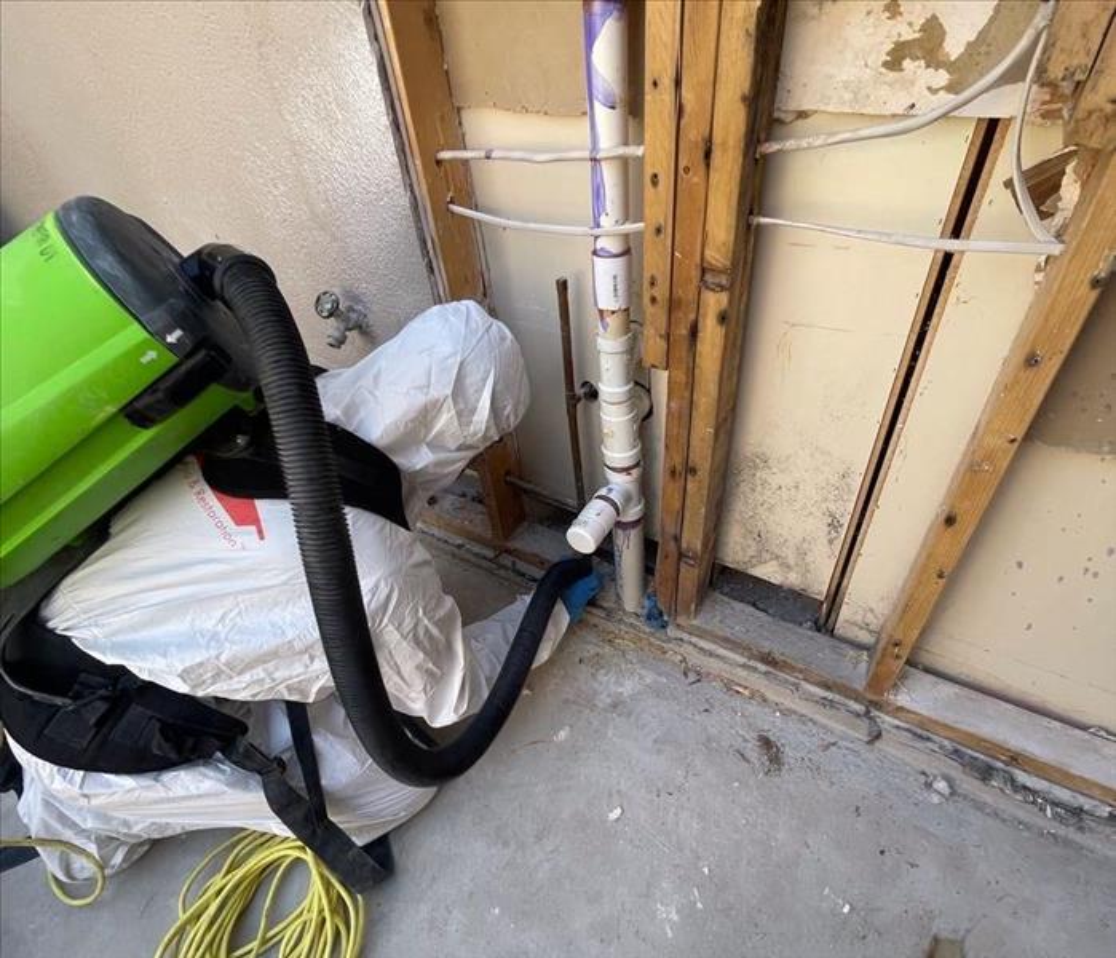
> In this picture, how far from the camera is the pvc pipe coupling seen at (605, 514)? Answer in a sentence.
I'd say 1.08 m.
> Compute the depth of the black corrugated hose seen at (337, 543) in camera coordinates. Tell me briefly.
Somewhere near 0.72 m.
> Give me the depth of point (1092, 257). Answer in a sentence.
Point (1092, 257) sits about 0.65 m away.
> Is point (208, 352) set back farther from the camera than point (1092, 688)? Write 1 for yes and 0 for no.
0
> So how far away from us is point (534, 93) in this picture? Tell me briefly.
Looks like 0.90 m.
